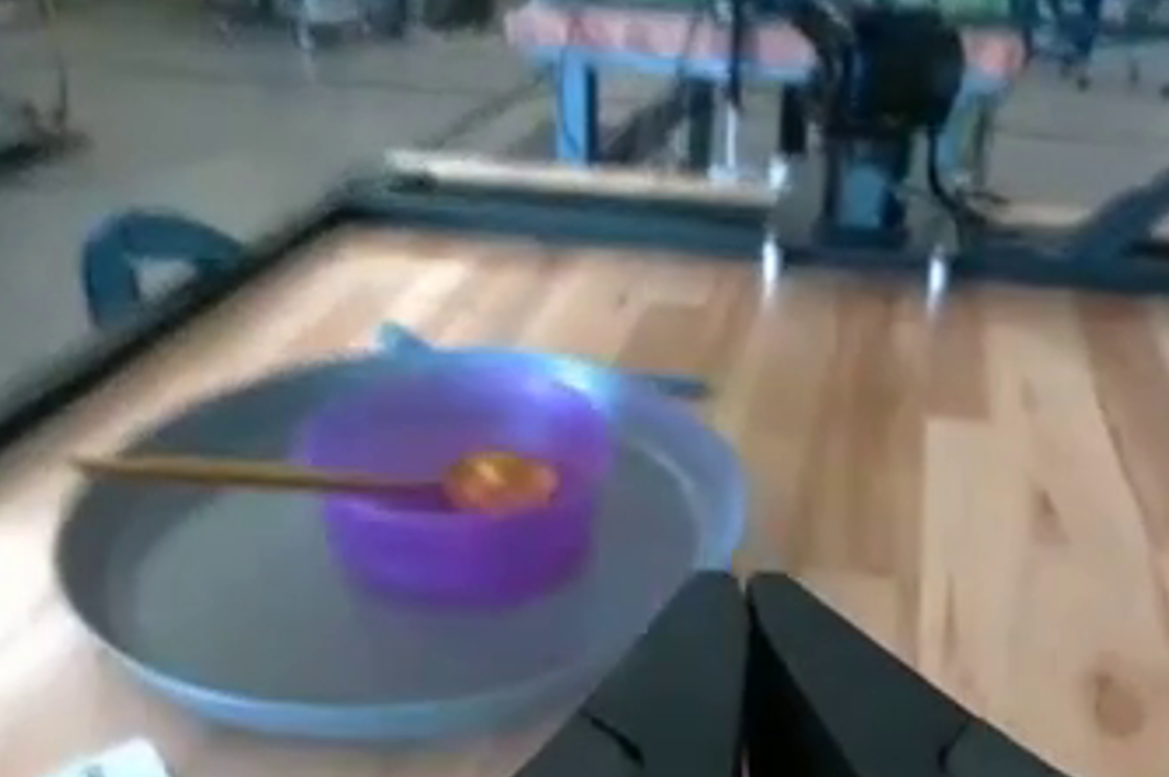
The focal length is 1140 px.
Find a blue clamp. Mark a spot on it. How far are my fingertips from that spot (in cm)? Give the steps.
Where the fingertips would meet: at (761, 631), depth ~ 11.0 cm
Blue clamp: at (145, 236), depth ~ 67.7 cm
Forward = object depth - fingertip depth = 67.7 - 11.0 = 56.7 cm
Right of the fingertips ~ -31.7 cm
Down from the fingertips ~ -13.7 cm
Distance = sqrt(forward**2 + right**2 + down**2) = sqrt(56.7**2 + (-31.7)**2 + (-13.7)**2) = 66.4 cm
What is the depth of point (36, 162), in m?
3.923
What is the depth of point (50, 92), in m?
4.348
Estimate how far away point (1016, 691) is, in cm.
38.8
